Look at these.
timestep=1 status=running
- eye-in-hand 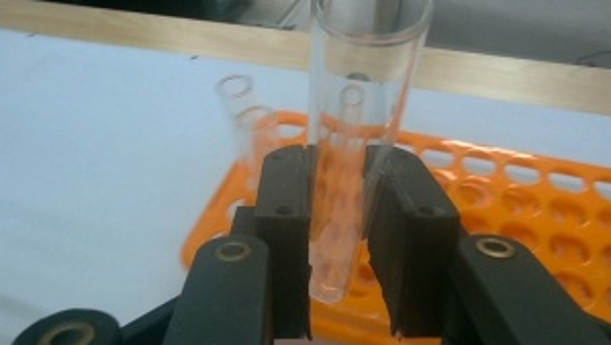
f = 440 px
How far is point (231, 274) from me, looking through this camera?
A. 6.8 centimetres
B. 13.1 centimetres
A
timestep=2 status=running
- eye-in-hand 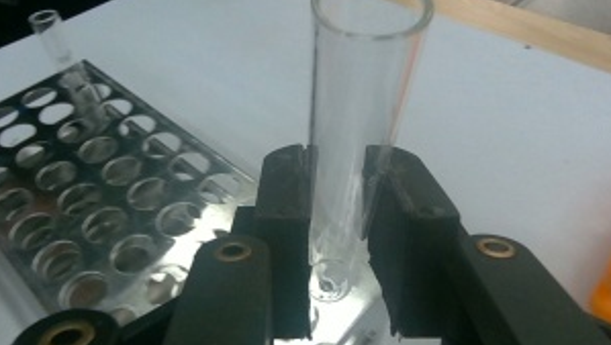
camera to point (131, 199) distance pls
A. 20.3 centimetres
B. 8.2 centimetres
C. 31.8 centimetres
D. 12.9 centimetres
A
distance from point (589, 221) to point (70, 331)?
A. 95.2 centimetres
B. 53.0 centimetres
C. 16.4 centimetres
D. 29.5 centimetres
D
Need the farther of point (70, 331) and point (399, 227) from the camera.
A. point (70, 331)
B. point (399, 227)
B
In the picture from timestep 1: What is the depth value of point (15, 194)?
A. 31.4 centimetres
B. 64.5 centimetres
A
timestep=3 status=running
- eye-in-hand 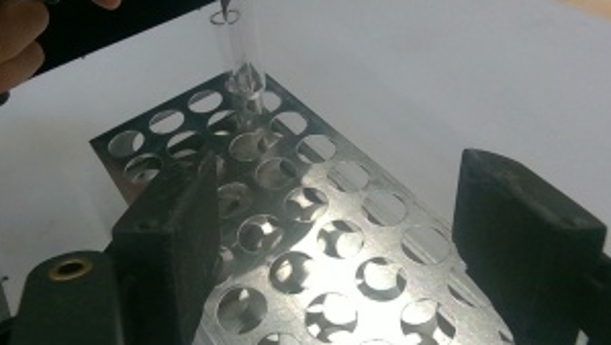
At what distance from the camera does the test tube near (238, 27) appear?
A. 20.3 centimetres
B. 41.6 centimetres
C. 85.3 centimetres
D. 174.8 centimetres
A
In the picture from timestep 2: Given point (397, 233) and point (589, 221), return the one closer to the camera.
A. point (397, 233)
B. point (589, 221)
A
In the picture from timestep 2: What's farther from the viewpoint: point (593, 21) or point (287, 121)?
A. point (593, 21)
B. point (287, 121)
A
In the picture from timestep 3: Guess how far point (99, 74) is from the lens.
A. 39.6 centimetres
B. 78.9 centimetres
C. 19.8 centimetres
A
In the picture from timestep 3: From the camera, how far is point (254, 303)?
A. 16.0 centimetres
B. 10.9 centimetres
A
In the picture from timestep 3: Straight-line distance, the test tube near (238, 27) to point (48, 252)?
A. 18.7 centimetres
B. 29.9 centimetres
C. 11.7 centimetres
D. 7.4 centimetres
A
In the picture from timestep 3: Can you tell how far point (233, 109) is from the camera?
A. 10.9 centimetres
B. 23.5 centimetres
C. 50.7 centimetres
B
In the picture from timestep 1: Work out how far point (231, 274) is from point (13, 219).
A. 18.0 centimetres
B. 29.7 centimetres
B
